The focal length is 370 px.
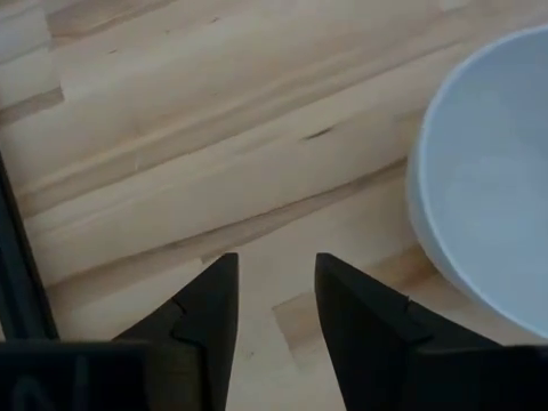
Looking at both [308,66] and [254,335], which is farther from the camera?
[308,66]

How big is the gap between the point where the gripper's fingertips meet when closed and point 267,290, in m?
0.12

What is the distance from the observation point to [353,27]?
26.2cm

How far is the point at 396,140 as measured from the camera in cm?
25.0

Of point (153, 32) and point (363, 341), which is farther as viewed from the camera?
point (153, 32)

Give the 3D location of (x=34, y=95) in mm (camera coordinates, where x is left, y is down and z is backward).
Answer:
(166, -76, -243)

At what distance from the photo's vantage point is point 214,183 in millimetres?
240

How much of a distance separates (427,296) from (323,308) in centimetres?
16.2

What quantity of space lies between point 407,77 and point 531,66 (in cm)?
7.4

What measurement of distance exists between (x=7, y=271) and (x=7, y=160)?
0.08 m

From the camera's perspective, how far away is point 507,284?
0.729 feet

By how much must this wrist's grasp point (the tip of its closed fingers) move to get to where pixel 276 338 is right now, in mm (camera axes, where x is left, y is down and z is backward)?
(0, 61, -116)

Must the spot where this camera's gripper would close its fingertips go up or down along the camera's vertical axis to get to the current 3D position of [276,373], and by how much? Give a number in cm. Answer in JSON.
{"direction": "down", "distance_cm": 8.2}

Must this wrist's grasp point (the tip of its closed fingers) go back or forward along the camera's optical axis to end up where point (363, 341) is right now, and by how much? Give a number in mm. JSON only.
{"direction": "back", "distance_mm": 36}

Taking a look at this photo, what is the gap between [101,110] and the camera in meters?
0.24

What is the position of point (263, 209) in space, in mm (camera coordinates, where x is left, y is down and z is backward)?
(7, 3, -239)

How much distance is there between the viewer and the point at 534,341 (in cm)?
23.1

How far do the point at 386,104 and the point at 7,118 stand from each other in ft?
0.85

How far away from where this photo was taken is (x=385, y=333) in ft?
0.21

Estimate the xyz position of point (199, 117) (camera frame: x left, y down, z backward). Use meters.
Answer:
(0.051, -0.060, -0.247)

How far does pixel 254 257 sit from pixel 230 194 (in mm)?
43

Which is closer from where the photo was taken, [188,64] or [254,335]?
[254,335]

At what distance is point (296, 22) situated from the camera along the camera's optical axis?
26.1 cm

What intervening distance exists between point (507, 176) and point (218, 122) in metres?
0.19

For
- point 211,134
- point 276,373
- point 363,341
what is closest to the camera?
point 363,341

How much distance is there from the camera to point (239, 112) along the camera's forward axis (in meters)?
0.25

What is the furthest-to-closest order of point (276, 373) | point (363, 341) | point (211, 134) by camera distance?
point (211, 134) > point (276, 373) > point (363, 341)
